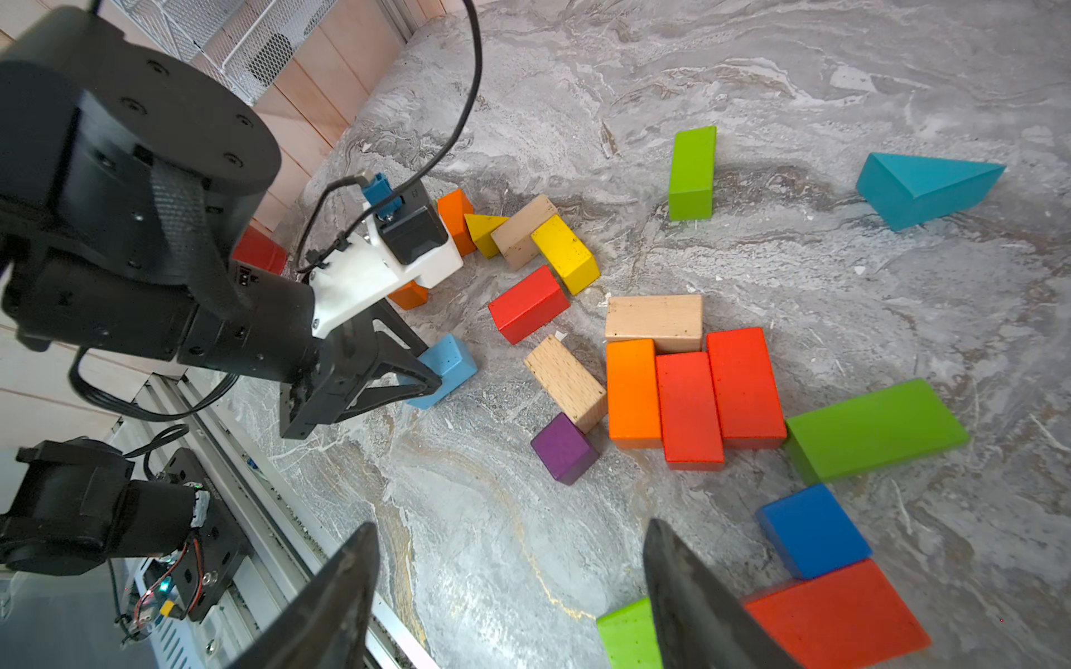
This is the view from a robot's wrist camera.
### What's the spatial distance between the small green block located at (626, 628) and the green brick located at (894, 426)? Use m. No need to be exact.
It comes to 0.16m.

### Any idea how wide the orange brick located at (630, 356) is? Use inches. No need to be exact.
Roughly 1in.

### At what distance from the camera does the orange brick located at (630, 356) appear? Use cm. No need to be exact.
I'd say 24cm.

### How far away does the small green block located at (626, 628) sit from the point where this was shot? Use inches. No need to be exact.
It's 7in away.

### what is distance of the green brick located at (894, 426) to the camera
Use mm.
The camera is 176mm from the green brick located at (894, 426).

